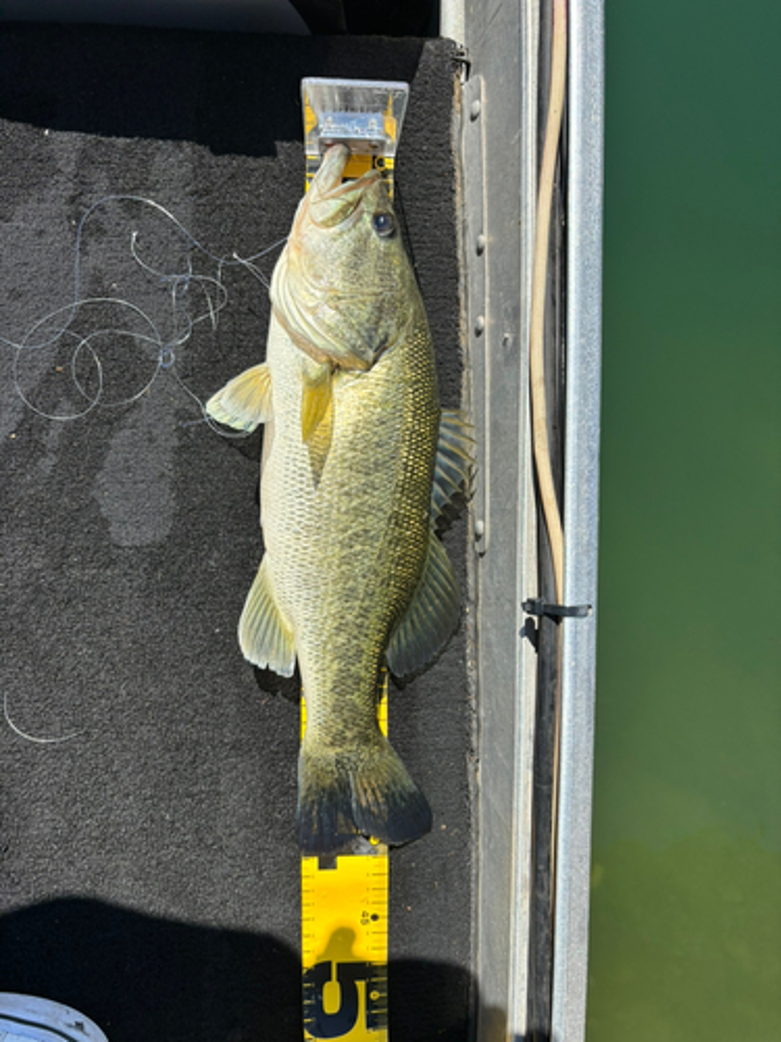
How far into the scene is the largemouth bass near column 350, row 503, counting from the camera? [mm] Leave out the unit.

441

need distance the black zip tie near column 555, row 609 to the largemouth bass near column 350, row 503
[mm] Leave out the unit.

133

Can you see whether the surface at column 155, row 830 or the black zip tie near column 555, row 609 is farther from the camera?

surface at column 155, row 830

